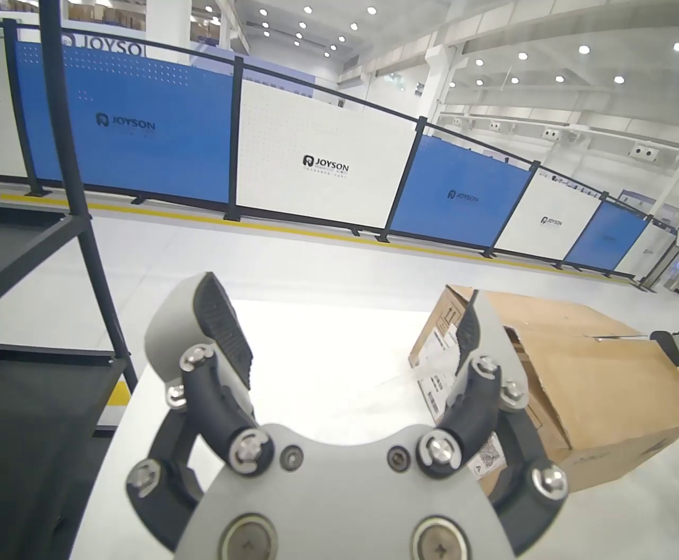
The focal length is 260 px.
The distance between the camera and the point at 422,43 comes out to 4.35 meters.
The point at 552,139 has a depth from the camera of 4.96 meters.
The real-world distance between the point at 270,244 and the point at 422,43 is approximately 5.02 meters.
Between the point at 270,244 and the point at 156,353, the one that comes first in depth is the point at 156,353.
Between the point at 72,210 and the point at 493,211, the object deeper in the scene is the point at 493,211.
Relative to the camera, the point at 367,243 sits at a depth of 2.62 meters.
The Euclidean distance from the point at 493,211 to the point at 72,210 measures 3.41 meters.
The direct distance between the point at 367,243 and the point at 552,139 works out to 5.31 meters.
